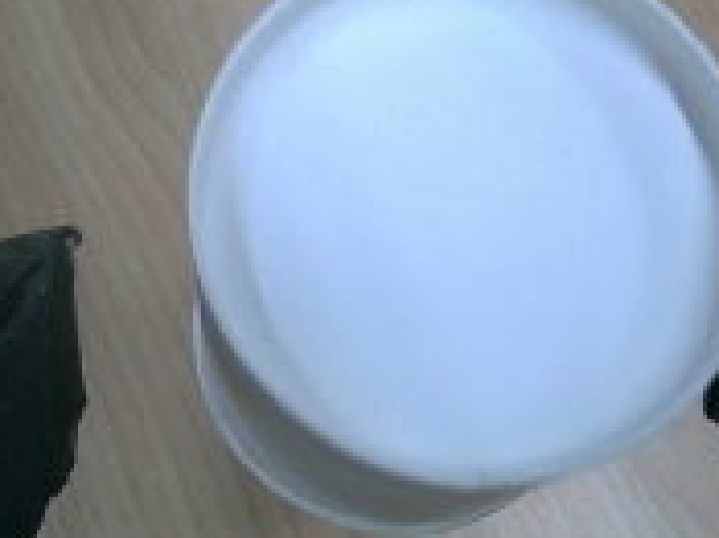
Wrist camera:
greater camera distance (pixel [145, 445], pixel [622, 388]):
Pixel [145, 445].
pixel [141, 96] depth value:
27.8 cm.
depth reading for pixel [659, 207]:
9.3 cm.
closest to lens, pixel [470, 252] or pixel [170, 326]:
Pixel [470, 252].
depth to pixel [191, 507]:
25.4 cm.
